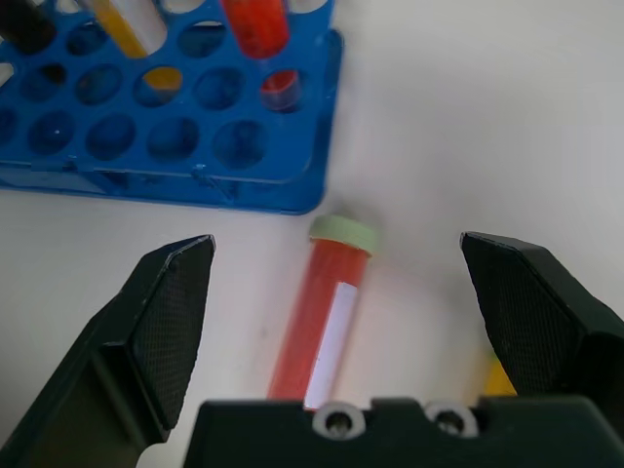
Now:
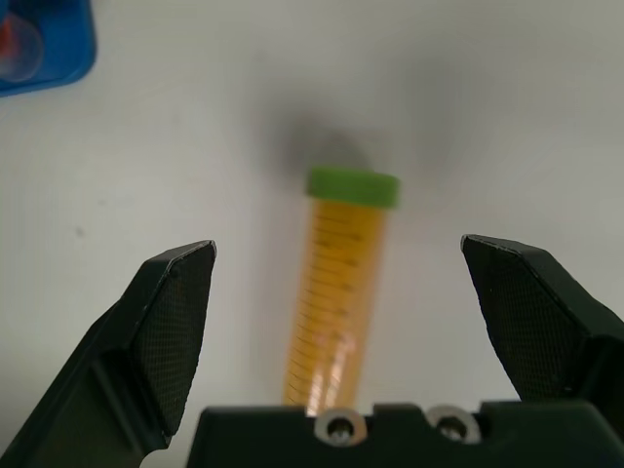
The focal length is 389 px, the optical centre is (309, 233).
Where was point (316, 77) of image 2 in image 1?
hidden
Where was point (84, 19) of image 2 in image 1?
[319, 178]
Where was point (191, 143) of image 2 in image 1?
[372, 285]
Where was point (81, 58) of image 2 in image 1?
[305, 201]
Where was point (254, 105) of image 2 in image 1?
[432, 269]
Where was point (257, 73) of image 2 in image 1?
[439, 246]
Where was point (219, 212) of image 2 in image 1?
[383, 347]
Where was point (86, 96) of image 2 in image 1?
[296, 227]
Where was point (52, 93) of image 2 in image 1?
[269, 218]
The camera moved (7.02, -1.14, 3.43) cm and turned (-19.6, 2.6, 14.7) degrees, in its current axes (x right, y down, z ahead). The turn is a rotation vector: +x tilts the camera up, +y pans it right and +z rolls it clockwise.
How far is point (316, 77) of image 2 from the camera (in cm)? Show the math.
In image 1: hidden, so can't triangulate
Depth ≈ 15.4 cm
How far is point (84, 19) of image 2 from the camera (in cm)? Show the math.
In image 1: (319, 178)
Lens distortion: small
With the camera's turn undone = (319, 178) rotated by (19.6, -2.6, -14.7) degrees = (267, 32)
Disparity in x = 267 − 84 = 183 px
Pixels from centre = 267 − 309 = -42 px
Depth = (focal length × move right − pixels from centre × move ahead) ÷ disparity = (389 × 7.02 − (-42) × 3.43) ÷ 183 = (2730.78 − (-144.06)) ÷ 183 = 2874.84 ÷ 183 = 15.7 cm
